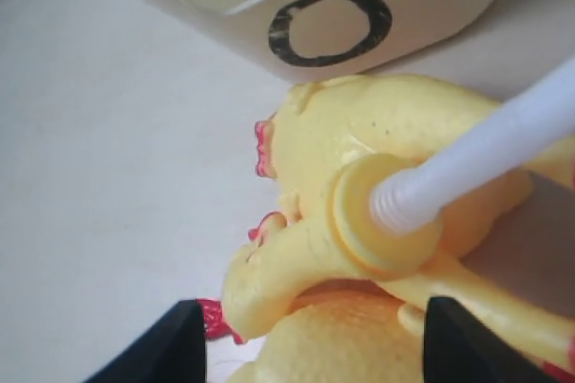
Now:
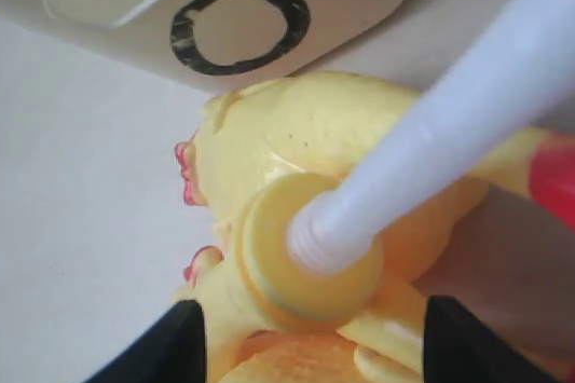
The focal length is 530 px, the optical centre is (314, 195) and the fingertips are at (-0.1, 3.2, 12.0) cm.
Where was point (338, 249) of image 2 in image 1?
[414, 213]
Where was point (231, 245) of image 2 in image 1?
[320, 204]
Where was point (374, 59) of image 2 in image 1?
[442, 67]
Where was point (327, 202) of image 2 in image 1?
[408, 176]
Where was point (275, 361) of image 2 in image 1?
[330, 310]
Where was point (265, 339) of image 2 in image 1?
[319, 296]
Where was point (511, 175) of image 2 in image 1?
[560, 169]
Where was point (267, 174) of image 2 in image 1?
[344, 154]
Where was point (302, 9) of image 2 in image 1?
[386, 17]
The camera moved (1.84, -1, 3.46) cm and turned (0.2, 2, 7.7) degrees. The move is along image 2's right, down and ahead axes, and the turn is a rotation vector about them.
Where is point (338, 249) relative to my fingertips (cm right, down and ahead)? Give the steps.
Match in image 1: (414, 213)
Lens distortion: small
Without the rotation = (414, 213) rotated by (-0.2, -2, -7.7) degrees = (397, 202)
Shift in x = 397 − 338 = 59 px
Pixels from centre = 397 − 314 = 83 px
Depth = (focal length × move right − pixels from centre × move ahead) / shift = (530 × 1.84 − 83 × 3.46) / 59 = (975.2 − 287.18) / 59 = 688.02 / 59 = 11.7 cm
Right of the camera = (x − centre x) × depth / focal length = (338 − 314) × 11.7 / 530 = 0.5 cm
Down from the camera = (y − centre y) × depth / focal length = (249 − 195) × 11.7 / 530 = 1.2 cm
Offset = (right, down, depth) − fingertips = (0.5, 1.2, 11.7) − (-0.1, 3.2, 12.0) = (0.6, -2.0, -0.3) cm
Between the fingers? no
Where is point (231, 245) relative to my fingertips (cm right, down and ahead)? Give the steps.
Match in image 1: (320, 204)
Lens distortion: small
Without the rotation = (320, 204) rotated by (-0.2, -2, -7.7) degrees = (303, 206)
Shift in x = 303 − 231 = 72 px
Pixels from centre = 303 − 314 = -11 px
Depth = (focal length × move right − pixels from centre × move ahead) / shift = (530 × 1.84 − (-11) × 3.46) / 72 = (975.2 − (-38.06)) / 72 = 1013.26 / 72 = 14.1 cm
Right of the camera = (x − centre x) × depth / focal length = (231 − 314) × 14.1 / 530 = -2.2 cm
Down from the camera = (y − centre y) × depth / focal length = (245 − 195) × 14.1 / 530 = 1.3 cm
Offset = (right, down, depth) − fingertips = (-2.2, 1.3, 14.1) − (-0.1, 3.2, 12.0) = (-2.1, -1.9, 2.1) cm
Between the fingers? no
